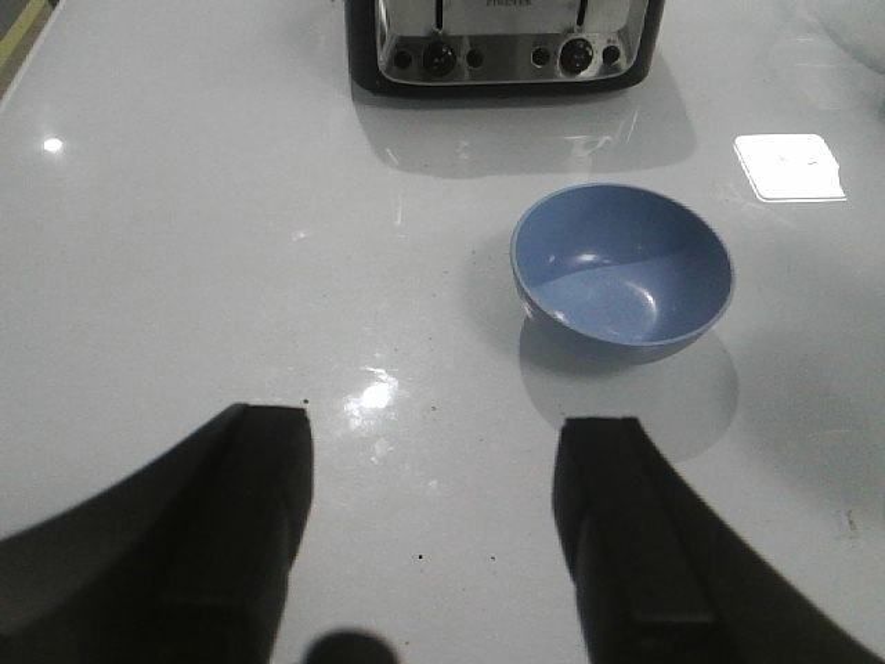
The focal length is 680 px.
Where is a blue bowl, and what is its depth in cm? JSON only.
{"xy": [622, 273], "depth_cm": 47.3}
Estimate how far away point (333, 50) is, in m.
0.661
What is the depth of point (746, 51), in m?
0.664
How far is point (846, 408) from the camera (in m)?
0.414
